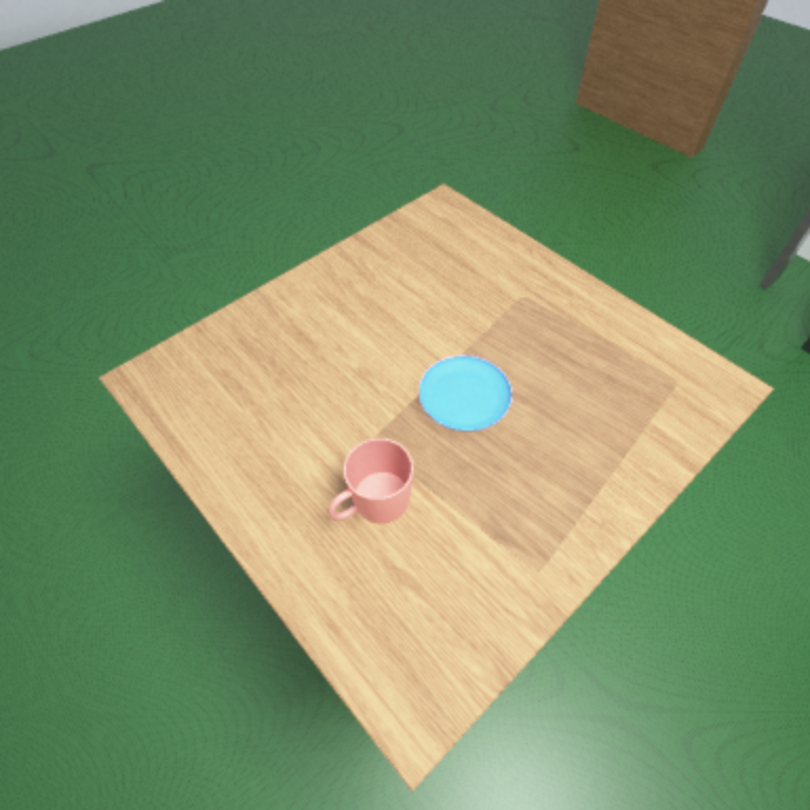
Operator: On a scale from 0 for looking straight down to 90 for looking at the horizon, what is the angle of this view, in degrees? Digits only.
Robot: 35
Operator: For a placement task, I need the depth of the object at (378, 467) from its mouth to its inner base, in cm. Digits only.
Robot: 9
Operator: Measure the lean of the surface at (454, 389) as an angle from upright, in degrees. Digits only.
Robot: 90
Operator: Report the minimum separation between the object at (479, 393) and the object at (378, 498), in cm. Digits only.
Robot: 11
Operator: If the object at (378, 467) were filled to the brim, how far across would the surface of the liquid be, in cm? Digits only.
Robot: 9
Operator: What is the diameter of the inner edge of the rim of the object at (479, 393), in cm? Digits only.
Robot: 15
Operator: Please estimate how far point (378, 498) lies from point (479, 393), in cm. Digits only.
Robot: 30
